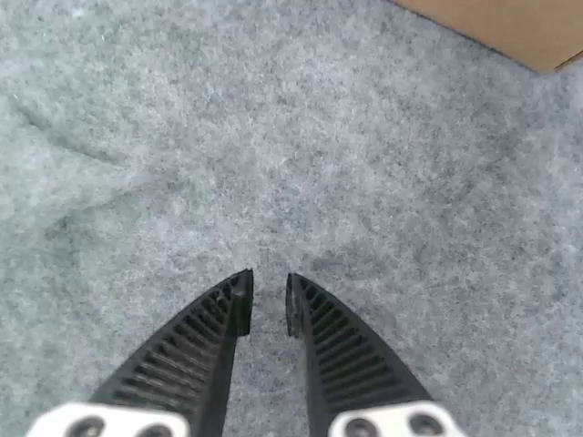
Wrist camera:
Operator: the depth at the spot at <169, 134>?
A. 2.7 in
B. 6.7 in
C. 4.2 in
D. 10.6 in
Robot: B. 6.7 in
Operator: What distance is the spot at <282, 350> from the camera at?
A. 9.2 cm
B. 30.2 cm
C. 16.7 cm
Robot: C. 16.7 cm
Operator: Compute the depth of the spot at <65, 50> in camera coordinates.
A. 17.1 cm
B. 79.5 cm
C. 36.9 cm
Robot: A. 17.1 cm
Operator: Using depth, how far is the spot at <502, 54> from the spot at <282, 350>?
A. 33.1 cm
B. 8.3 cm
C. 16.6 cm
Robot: C. 16.6 cm
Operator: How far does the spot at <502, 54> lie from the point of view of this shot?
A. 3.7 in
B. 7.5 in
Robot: B. 7.5 in
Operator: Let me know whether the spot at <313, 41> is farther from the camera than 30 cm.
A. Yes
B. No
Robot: B. No
